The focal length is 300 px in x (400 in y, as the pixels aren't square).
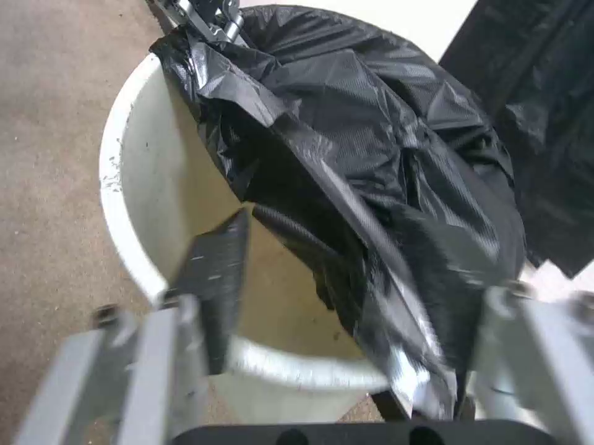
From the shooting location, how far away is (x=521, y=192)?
0.436m

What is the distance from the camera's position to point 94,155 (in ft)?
2.243
